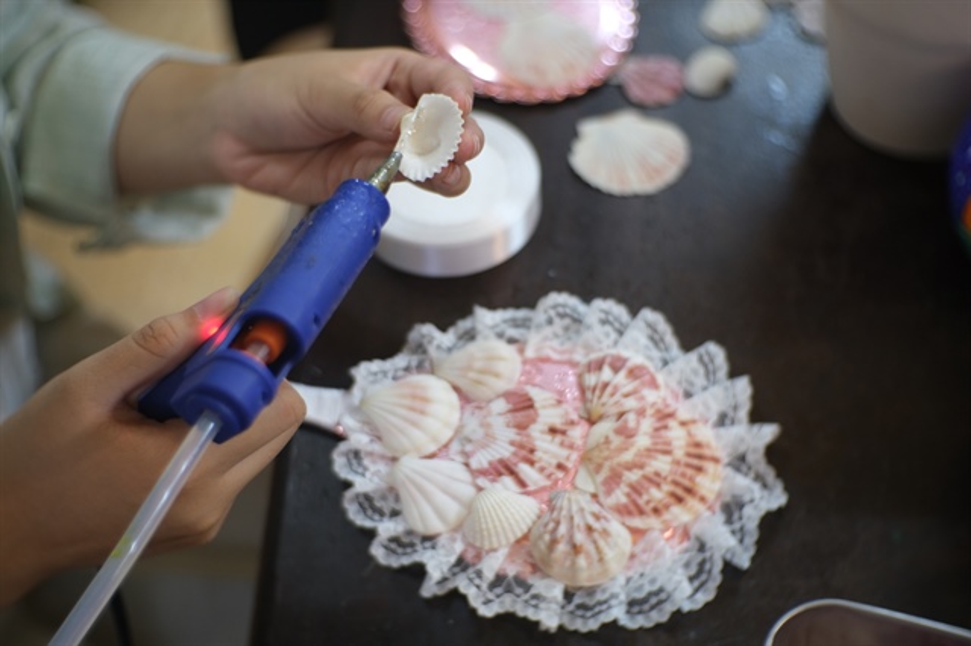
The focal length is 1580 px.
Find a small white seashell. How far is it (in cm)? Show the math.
Position in the image: (628, 153)
Opposite edges: (571, 150), (689, 156)
Size in the image = sqrt((689 - 571)^2 + (156 - 150)^2) = 118 px
Real size: about 6.0 cm
Distance = focal length * real size / size in the image = 1580 * 6.0 / 118 = 80.3 cm
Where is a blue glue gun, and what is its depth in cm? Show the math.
Position in the image: (278, 311)
Opposite edges: (187, 420), (399, 153)
Size in the image = sqrt((399 - 187)^2 + (420 - 153)^2) = 341 px
Real size: about 12.2 cm
Distance = focal length * real size / size in the image = 1580 * 12.2 / 341 = 56.5 cm
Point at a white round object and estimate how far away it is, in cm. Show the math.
Position in the image: (468, 213)
Opposite edges: (395, 267), (537, 156)
Size in the image = sqrt((537 - 395)^2 + (267 - 156)^2) = 180 px
Real size: about 8.6 cm
Distance = focal length * real size / size in the image = 1580 * 8.6 / 180 = 75.5 cm
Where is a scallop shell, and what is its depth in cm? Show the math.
Position in the image: (656, 469)
Opposite edges: (584, 464), (721, 469)
Size in the image = sqrt((721 - 584)^2 + (469 - 464)^2) = 137 px
Real size: about 5.9 cm
Distance = focal length * real size / size in the image = 1580 * 5.9 / 137 = 68.0 cm
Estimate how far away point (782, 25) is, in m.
0.861
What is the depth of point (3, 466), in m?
0.663
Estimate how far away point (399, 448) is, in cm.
68.6
